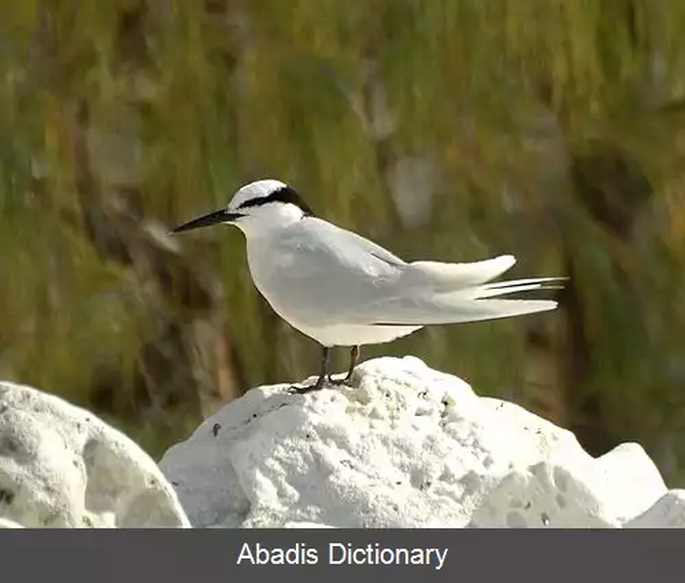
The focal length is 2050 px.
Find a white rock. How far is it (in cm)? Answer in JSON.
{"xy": [399, 460], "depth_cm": 179.7}
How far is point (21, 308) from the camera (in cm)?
219.3
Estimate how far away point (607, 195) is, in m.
2.43
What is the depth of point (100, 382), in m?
2.31
